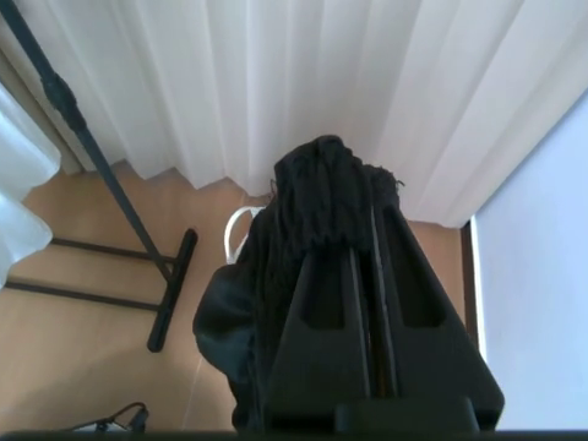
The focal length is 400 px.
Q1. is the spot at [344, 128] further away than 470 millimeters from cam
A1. yes

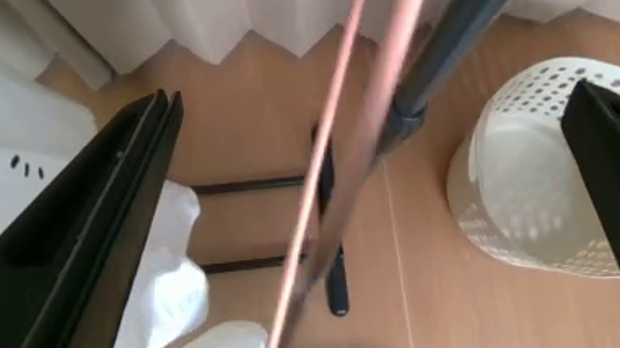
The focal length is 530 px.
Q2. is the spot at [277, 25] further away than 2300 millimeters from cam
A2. no

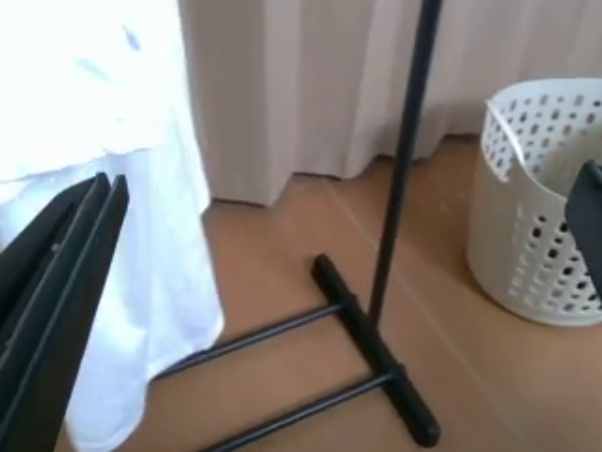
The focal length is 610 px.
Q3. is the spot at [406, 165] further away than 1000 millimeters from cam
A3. no

